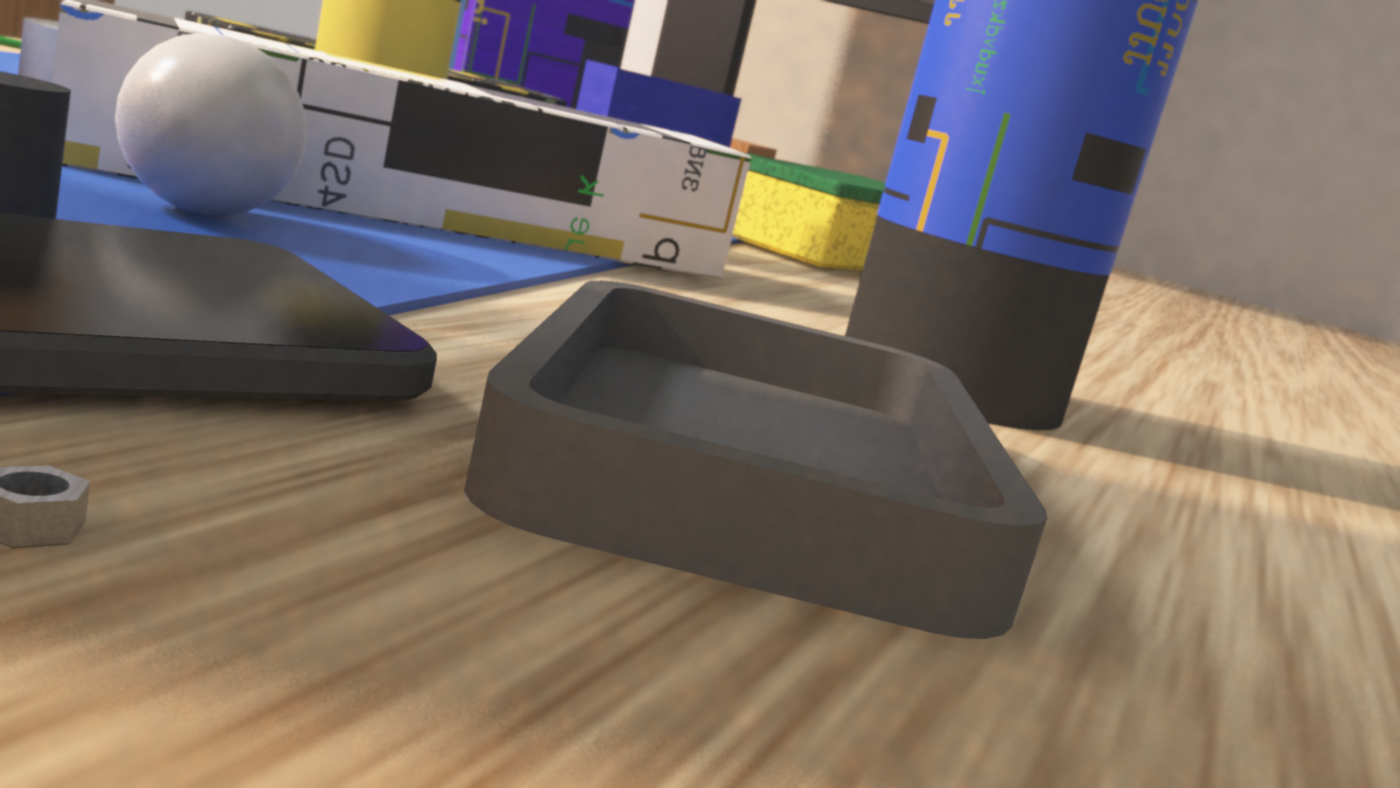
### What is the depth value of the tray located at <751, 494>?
15.9 centimetres.

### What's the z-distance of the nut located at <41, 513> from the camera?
12.6 centimetres.

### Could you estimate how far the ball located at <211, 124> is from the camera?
28.0 centimetres.

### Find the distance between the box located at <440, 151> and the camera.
35.8 centimetres.

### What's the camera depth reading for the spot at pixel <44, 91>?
23.2 centimetres.

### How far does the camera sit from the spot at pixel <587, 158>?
37.6 centimetres.

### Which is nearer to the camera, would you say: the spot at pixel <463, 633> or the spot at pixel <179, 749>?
The spot at pixel <179, 749>.

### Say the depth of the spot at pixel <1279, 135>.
97.7 centimetres.

